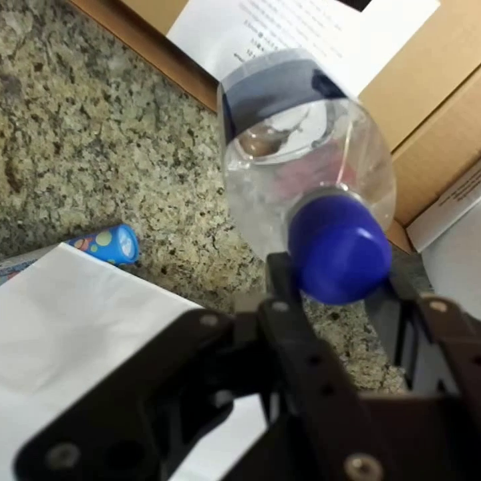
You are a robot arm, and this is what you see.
If a horizontal line swept down the image from its top edge, which would it touch first, the rounded blue cap located at 339,246 or the bottle located at 306,157?
Answer:
The bottle
Scanning the photo from top to bottom, which of the bottle located at 306,157 or the rounded blue cap located at 339,246 would you reach first?
Answer:
The bottle
